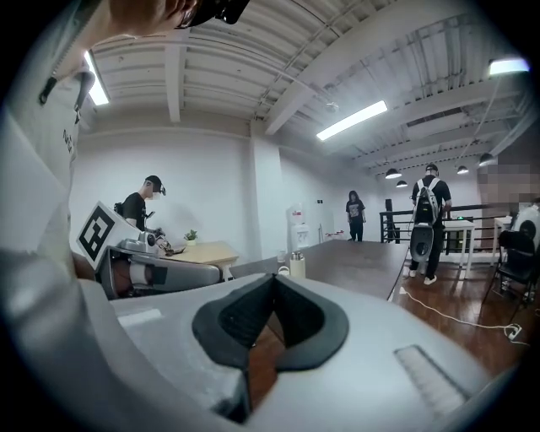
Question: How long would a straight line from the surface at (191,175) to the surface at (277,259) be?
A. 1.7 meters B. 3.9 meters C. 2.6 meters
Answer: A.

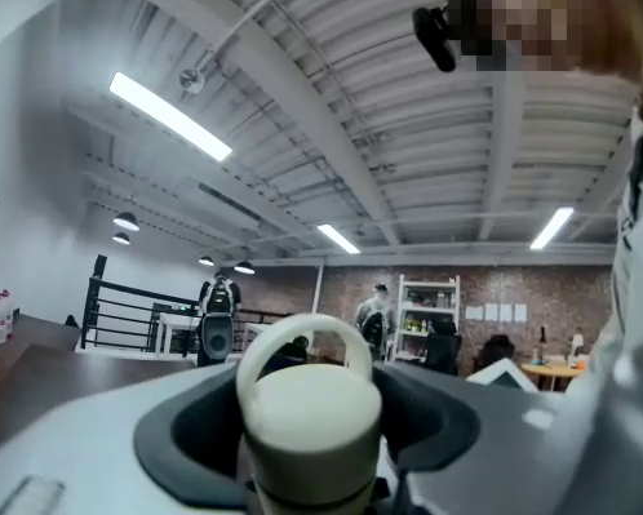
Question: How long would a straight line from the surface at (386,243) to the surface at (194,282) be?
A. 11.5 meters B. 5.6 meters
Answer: B.

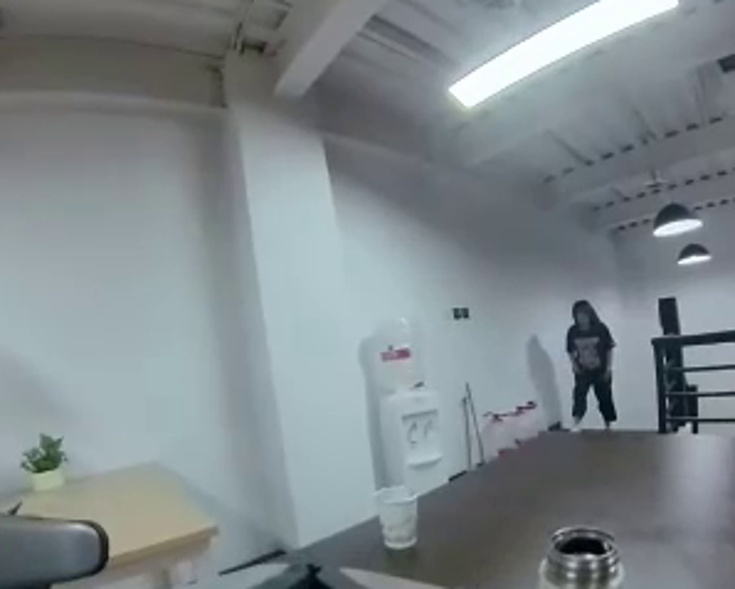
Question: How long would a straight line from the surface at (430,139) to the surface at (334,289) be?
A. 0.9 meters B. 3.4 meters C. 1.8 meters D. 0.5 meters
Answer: C.

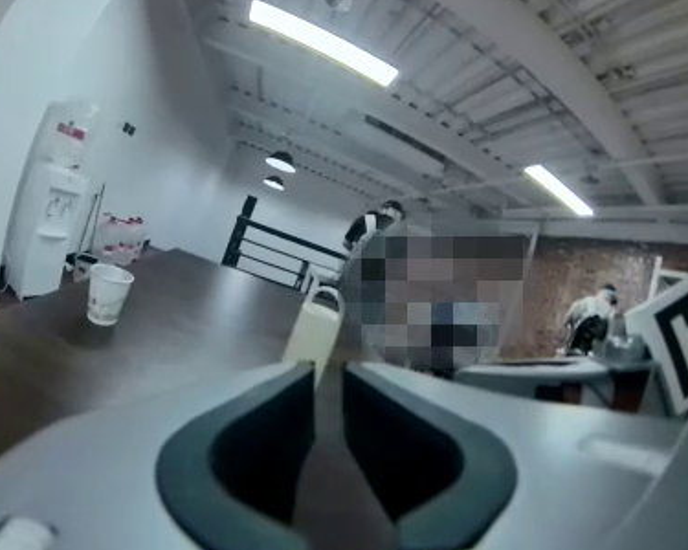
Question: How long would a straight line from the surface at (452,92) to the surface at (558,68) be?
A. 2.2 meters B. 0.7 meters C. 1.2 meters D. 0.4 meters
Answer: C.

